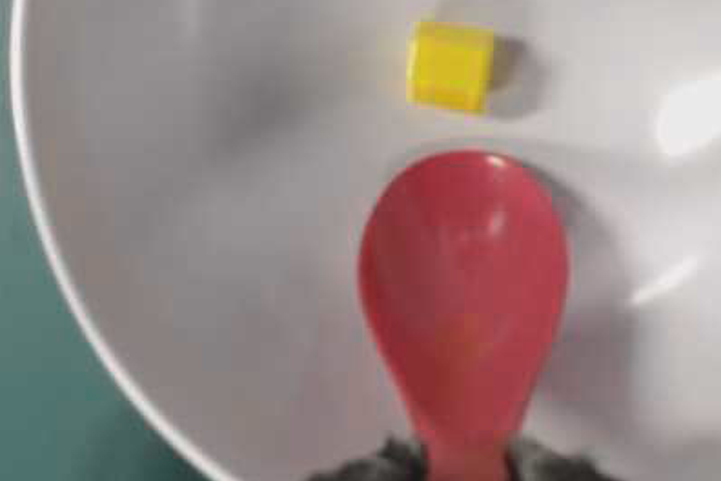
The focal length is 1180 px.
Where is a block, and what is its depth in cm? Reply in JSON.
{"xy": [450, 62], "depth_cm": 22.4}
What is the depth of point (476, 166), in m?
0.216
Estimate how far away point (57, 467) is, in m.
0.276
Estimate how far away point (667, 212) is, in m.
0.227
